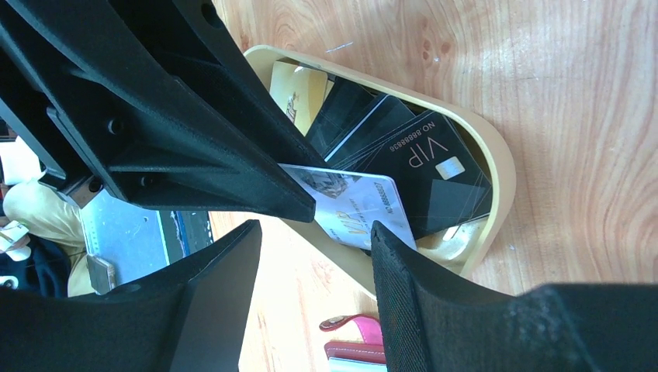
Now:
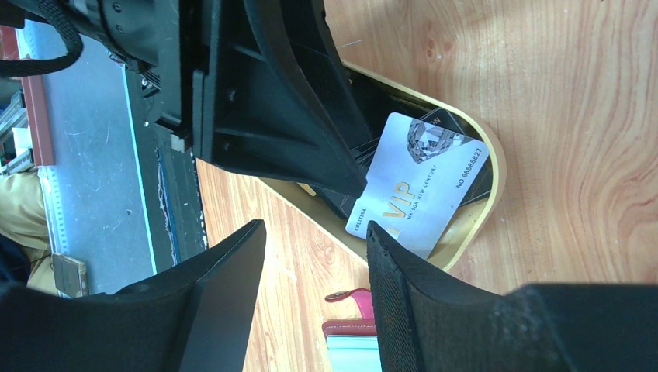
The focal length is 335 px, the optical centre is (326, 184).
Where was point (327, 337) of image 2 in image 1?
[330, 358]
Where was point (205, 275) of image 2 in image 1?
on the gripper
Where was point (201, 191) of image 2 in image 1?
hidden
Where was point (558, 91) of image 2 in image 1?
[576, 99]
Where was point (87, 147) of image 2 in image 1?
hidden
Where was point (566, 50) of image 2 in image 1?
[585, 49]
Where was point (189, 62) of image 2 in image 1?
moved
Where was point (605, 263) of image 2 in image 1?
hidden
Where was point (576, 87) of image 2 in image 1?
[598, 93]
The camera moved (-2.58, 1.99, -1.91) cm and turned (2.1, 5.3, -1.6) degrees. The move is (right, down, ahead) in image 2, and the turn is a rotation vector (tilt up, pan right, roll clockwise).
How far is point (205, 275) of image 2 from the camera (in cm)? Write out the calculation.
In image 1: it moves with the camera, so can't triangulate
Depth: about 8.5 cm
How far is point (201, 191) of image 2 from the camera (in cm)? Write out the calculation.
In image 1: hidden, so can't triangulate
Depth: about 36.6 cm
